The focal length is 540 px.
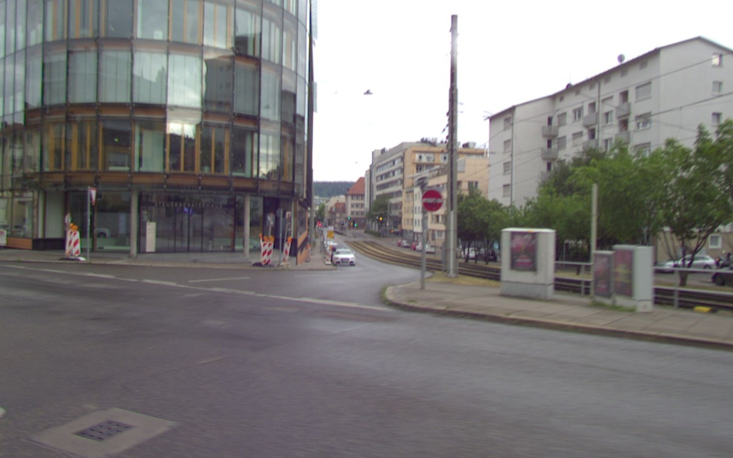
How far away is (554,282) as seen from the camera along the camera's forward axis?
510 inches

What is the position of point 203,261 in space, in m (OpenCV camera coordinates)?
(-8.39, 1.61, 27.45)

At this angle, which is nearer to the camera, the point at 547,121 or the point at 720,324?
the point at 720,324

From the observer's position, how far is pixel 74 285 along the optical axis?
13.9 metres

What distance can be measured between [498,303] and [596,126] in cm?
5462

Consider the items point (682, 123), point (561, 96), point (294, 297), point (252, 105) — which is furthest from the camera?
point (561, 96)

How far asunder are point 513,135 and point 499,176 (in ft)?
20.2

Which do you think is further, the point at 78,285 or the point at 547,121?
the point at 547,121

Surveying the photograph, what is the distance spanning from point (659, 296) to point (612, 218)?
18331 mm

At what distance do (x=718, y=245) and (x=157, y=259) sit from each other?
49269 mm

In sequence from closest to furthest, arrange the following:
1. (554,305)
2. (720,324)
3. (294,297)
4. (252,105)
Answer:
1. (720,324)
2. (554,305)
3. (294,297)
4. (252,105)

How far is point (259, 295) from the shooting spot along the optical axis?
12.3m

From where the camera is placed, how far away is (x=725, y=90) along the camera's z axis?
51199 millimetres

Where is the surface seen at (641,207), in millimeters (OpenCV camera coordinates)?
(13400, -1050, 27232)

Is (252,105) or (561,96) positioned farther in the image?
(561,96)

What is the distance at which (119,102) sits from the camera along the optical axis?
25546 millimetres

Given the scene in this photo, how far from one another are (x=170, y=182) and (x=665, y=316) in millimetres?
22712

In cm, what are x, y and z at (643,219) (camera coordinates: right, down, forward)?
(1378, -50, 2788)

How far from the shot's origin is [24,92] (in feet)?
92.2

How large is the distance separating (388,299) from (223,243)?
25.0 meters

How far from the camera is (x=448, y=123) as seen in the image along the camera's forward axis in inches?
984

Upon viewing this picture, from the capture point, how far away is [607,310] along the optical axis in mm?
10321

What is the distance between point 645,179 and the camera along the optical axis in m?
26.7
